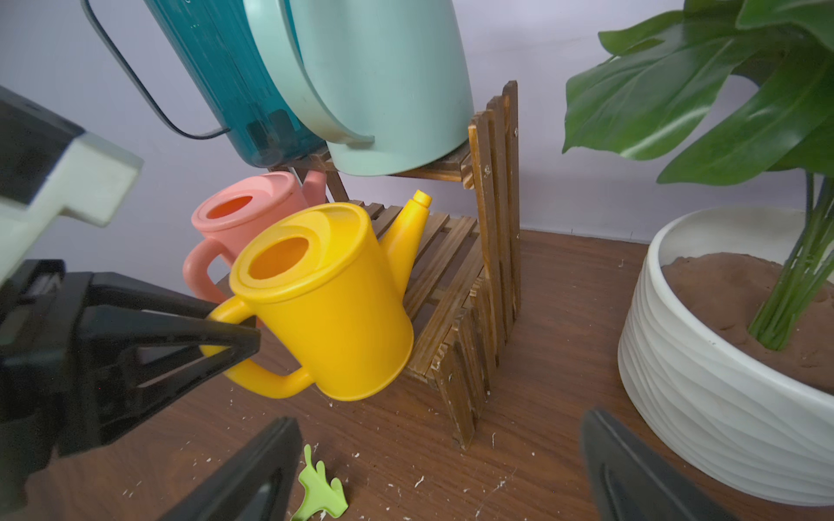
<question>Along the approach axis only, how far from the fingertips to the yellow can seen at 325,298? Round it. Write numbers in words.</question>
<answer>nine centimetres</answer>
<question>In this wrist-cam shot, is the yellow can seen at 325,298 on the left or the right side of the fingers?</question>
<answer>left</answer>
